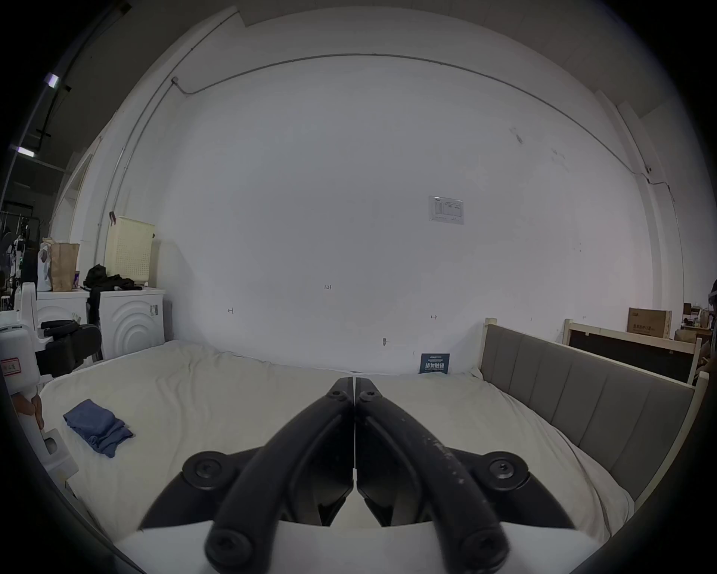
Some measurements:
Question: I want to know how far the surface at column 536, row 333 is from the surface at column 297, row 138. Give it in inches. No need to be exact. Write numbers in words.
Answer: Eighty-four inches.

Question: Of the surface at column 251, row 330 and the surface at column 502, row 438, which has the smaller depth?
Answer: The surface at column 502, row 438.

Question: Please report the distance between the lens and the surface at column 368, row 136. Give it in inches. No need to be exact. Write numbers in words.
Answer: Forty-six inches.

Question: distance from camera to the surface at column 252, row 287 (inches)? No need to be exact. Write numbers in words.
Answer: Forty-seven inches.

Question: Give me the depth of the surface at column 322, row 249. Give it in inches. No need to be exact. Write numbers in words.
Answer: Forty-seven inches.

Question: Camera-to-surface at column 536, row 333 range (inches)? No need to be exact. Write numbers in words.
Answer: Forty-four inches.

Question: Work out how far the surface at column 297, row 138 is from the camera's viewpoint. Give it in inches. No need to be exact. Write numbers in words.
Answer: Forty-seven inches.

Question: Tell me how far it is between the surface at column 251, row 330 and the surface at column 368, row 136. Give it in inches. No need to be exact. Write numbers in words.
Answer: Fifty-seven inches.

